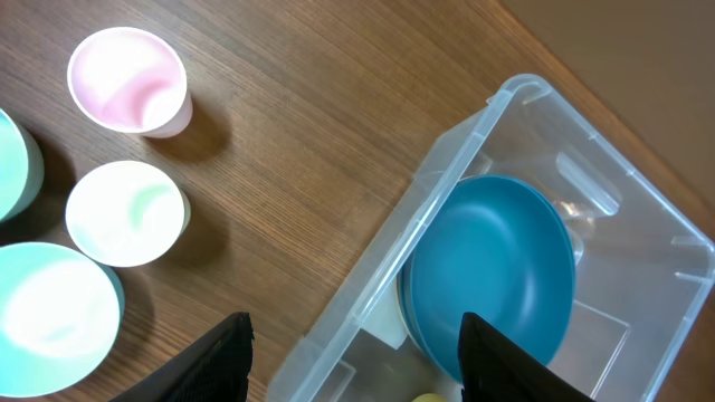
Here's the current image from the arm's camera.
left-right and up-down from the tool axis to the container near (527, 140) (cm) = 16.1 right, 2.5 down
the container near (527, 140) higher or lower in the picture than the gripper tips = higher
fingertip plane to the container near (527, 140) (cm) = 26.2
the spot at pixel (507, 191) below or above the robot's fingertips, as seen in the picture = above
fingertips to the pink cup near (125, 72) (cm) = 32.2
